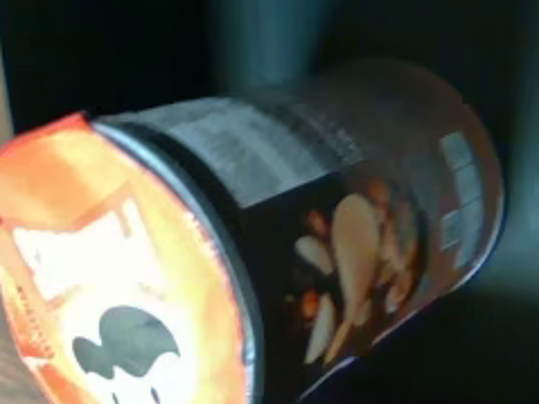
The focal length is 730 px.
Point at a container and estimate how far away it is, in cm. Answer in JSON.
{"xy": [226, 231], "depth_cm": 11.5}
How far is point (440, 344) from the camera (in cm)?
20.3
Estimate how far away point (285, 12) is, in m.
0.209
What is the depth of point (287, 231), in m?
0.123
